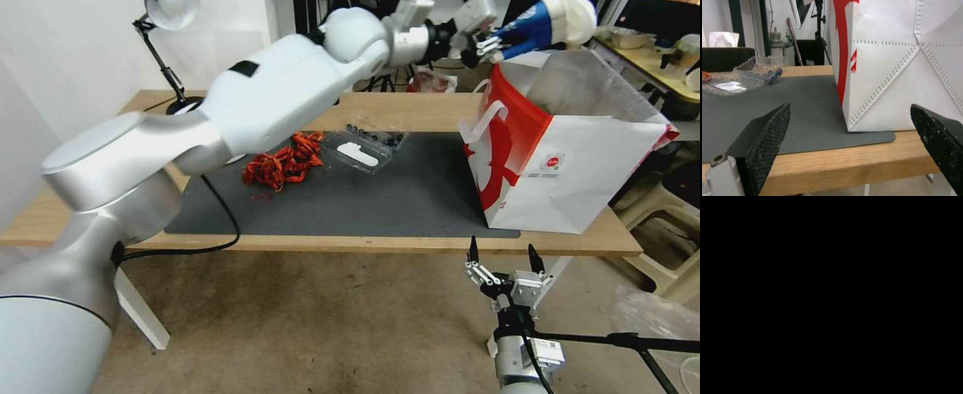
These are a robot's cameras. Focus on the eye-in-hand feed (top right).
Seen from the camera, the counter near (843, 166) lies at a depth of 15 cm.
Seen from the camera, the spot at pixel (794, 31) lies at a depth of 275 cm.
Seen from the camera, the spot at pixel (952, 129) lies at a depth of 8 cm.
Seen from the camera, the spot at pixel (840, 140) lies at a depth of 19 cm.
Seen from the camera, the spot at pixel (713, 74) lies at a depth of 60 cm.
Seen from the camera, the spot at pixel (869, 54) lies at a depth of 17 cm.
